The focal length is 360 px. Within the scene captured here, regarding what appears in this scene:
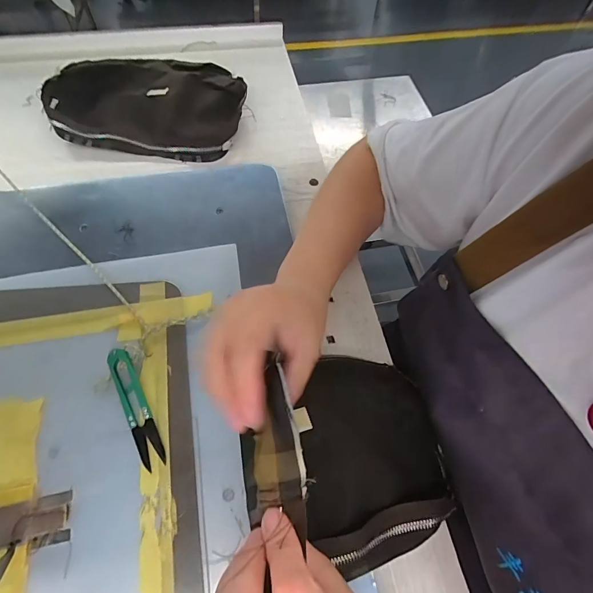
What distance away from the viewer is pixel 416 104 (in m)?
0.931

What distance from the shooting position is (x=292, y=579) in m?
0.147

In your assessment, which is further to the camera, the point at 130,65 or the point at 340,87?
the point at 340,87

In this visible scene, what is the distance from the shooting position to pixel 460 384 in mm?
254

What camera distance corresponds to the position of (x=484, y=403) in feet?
0.790

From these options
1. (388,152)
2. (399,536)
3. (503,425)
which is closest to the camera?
(503,425)

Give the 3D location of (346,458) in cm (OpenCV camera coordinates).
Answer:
(4.1, 13.4, 29.8)

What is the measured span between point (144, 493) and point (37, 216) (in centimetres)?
31.4

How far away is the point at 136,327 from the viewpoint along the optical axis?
1.140 feet

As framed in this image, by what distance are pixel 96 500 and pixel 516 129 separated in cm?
40.6

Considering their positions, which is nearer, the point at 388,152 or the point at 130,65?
the point at 388,152

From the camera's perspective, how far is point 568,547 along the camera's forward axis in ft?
0.625

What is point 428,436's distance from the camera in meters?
0.318

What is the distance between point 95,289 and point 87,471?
0.557 ft

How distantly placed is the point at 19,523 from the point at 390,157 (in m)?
0.425

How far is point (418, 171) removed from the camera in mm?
309

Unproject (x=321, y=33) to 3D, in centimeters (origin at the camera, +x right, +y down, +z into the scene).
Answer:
(15.4, -162.9, 223.7)

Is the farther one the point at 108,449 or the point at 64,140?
the point at 64,140

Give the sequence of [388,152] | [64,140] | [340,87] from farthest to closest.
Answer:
[340,87] > [64,140] > [388,152]

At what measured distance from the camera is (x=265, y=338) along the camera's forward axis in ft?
0.681

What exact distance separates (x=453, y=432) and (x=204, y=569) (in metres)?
0.207

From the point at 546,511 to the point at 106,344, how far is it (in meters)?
0.353

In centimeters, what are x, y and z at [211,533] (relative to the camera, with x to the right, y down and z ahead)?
(-6.6, 18.2, 27.7)
